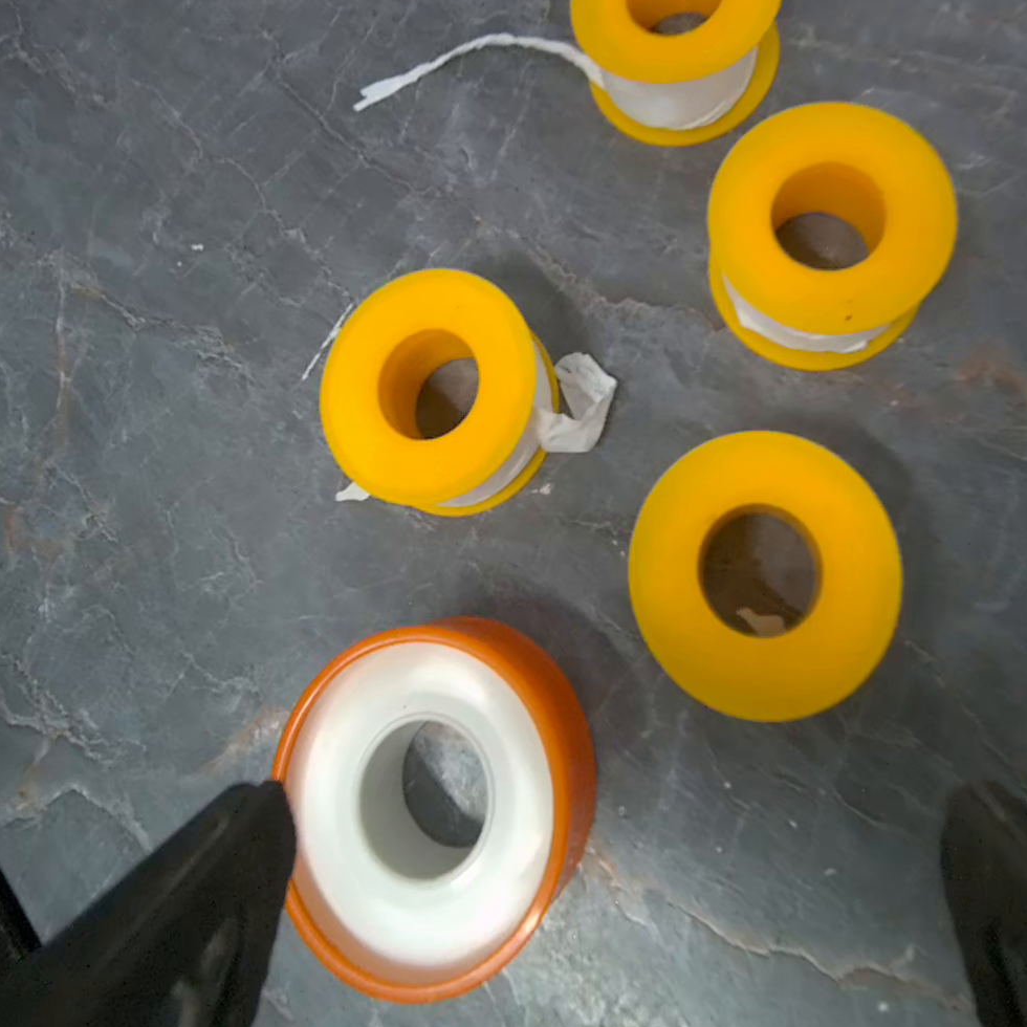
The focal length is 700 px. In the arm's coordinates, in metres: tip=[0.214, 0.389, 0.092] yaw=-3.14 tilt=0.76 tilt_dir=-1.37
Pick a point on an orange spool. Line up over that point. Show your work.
Orange spool: at (478, 652)
Where the gripper would land: (679, 736)
Gap right in the image ≈ -0.043 m
Gap up in the image ≈ 0.018 m
Image right, in the arm's axes = (cos(yaw), sin(yaw)) = (cos(-3.14), sin(-3.14)) = (-1.000, -0.002)
Image up, in the arm's axes = (-sin(yaw), cos(yaw)) = (0.002, -1.000)
Move = gap right × image right + gap up × image up = -0.043 × (-1.000, -0.002) + 0.018 × (0.002, -1.000) = (0.043, -0.018) m
Goal = tip + move = (0.214, 0.389) + (0.043, -0.018) = (0.257, 0.371) m
Distance to move = √(0.043² + (-0.018)²) = 0.047 m
Lined up before the move (within 0.02 m)? 0.047 ≥ 0.02, so no
